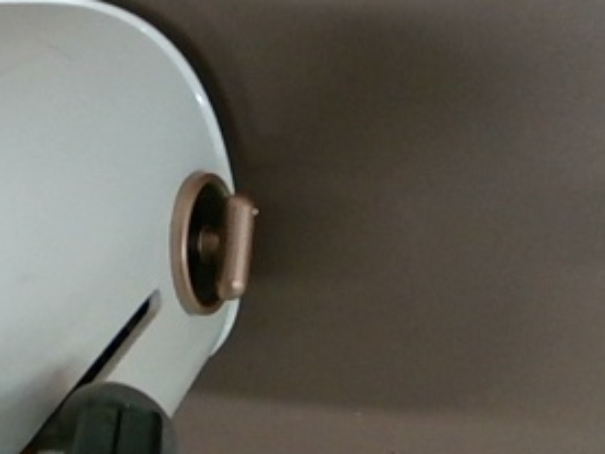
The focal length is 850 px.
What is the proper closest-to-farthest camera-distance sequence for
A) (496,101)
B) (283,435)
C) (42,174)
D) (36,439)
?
(36,439), (42,174), (496,101), (283,435)

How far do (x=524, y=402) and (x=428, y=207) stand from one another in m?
0.071

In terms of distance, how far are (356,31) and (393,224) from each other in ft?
0.200

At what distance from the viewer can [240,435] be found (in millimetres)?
320

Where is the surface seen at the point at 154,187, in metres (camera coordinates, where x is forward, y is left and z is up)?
(0.221, 0.039, 0.010)

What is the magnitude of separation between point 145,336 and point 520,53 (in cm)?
12.4

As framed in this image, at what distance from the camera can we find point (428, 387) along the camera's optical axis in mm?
288

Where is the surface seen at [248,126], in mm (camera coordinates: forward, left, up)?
(263, 17, 31)

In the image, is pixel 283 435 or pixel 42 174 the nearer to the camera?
pixel 42 174

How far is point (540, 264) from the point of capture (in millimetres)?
259

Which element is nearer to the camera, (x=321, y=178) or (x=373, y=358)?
(x=321, y=178)

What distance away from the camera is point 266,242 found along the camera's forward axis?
0.280 meters

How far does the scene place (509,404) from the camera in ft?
0.928

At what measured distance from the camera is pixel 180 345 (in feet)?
0.782

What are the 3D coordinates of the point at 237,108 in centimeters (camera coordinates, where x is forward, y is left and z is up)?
(26.1, 2.0, 3.7)

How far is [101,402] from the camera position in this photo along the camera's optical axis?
0.510 ft

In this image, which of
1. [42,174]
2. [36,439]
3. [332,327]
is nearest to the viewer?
[36,439]

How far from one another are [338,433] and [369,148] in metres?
0.109

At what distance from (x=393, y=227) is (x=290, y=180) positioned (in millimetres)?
34

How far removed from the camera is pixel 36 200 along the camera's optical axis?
7.48 inches

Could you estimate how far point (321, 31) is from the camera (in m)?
0.243

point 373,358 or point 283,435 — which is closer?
point 373,358

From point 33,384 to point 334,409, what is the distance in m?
0.147
